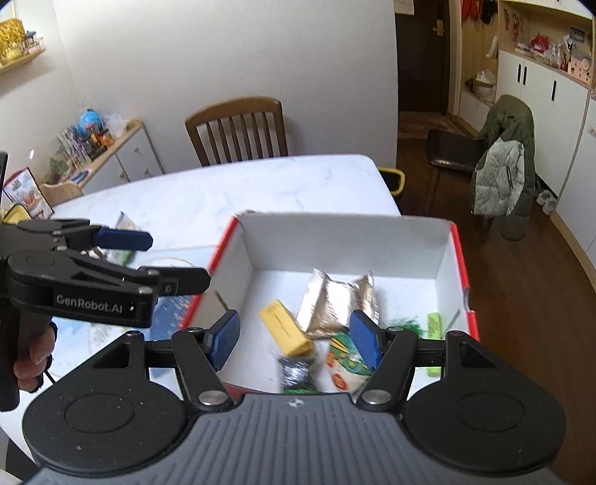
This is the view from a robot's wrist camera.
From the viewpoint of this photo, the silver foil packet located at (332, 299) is 33.6 centimeters away.
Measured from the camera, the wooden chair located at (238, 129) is 118.9 centimeters away.
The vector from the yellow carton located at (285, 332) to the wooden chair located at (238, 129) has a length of 111.8 centimeters.
